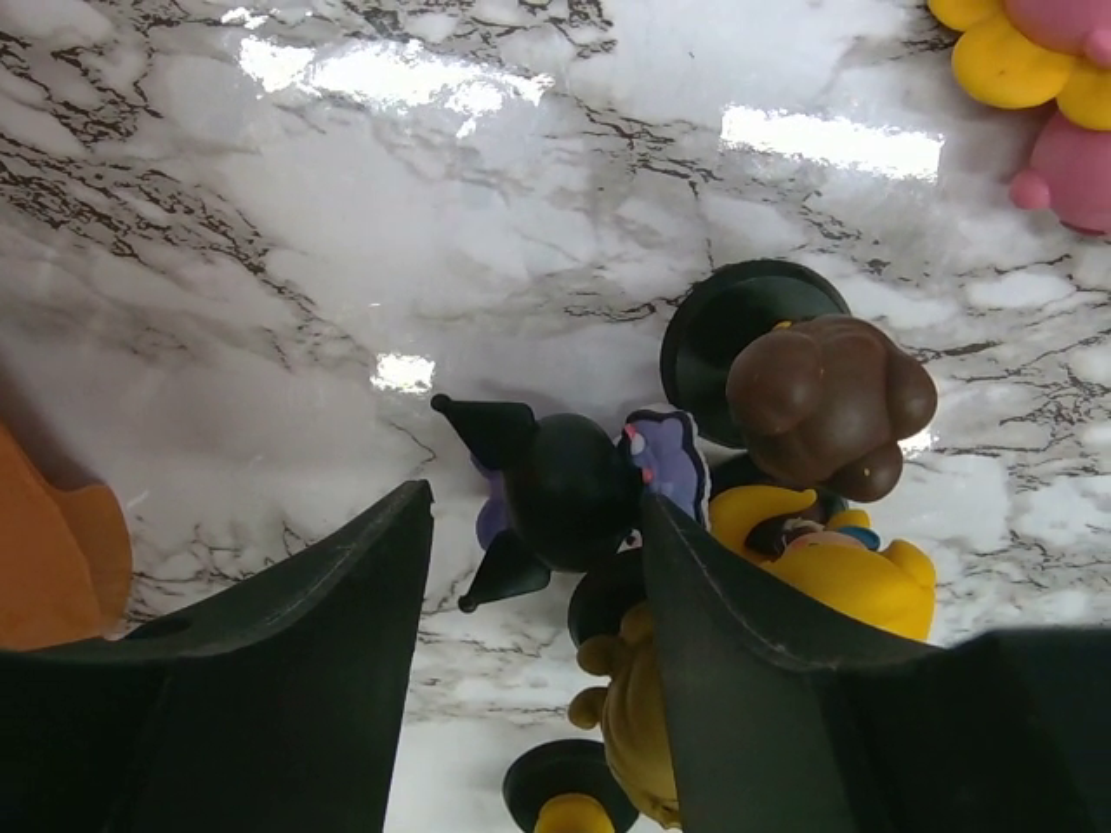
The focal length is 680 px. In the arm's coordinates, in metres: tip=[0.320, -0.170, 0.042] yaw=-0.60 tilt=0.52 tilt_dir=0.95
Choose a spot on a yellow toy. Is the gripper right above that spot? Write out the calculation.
Yellow toy: pixel (1025, 52)
Going straight down, the gripper lands at: (531, 510)
Error right in the image ≈ 0.091 m
Error up in the image ≈ 0.090 m
Image right, in the arm's axes = (cos(yaw), sin(yaw)) = (cos(-0.60), sin(-0.60)) = (0.825, -0.565)
Image up, in the arm's axes = (-sin(yaw), cos(yaw)) = (0.565, 0.825)
Move = error right × image right + error up × image up = 0.091 × (0.825, -0.565) + 0.090 × (0.565, 0.825) = (0.126, 0.023) m
New position = tip + move = (0.320, -0.170) + (0.126, 0.023) = (0.446, -0.147) m
Length of the move = √(0.126² + 0.023²) = 0.128 m
Lined up (within 0.02 m)? 0.128 ≥ 0.02, so no
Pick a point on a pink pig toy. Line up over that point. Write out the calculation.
Pink pig toy: pixel (1066, 177)
Going straight down, the gripper lands at: (531, 510)
Error right in the image ≈ 0.102 m
Error up in the image ≈ 0.069 m
Image right, in the arm's axes = (cos(yaw), sin(yaw)) = (cos(-0.60), sin(-0.60)) = (0.825, -0.565)
Image up, in the arm's axes = (-sin(yaw), cos(yaw)) = (0.565, 0.825)
Move = error right × image right + error up × image up = 0.102 × (0.825, -0.565) + 0.069 × (0.565, 0.825) = (0.123, -0.001) m
New position = tip + move = (0.320, -0.170) + (0.123, -0.001) = (0.443, -0.171) m
Length of the move = √(0.123² + (-0.001)²) = 0.123 m
Lined up before the move (within 0.02 m)? 0.123 ≥ 0.02, so no
